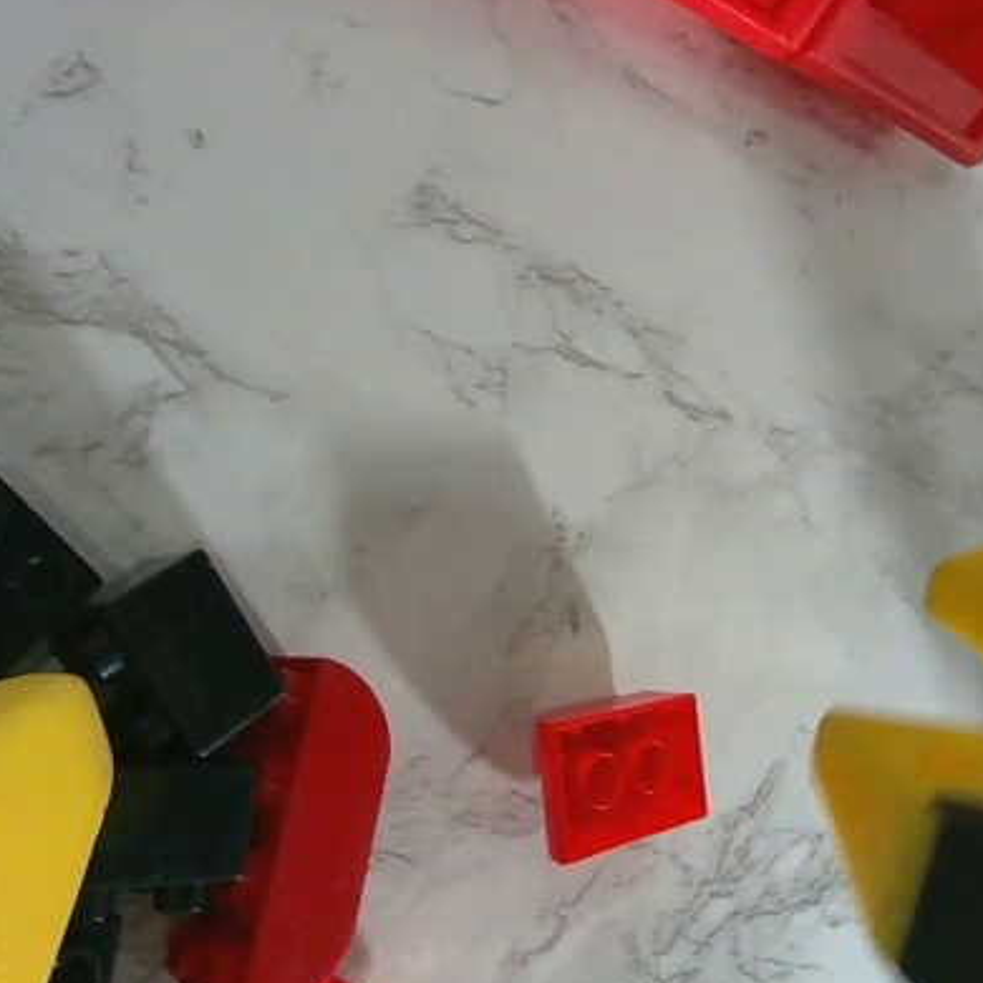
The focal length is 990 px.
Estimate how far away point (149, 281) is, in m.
0.21
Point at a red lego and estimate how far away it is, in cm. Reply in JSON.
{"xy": [623, 759], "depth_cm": 24.1}
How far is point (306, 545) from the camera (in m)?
0.22
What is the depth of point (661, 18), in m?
0.33
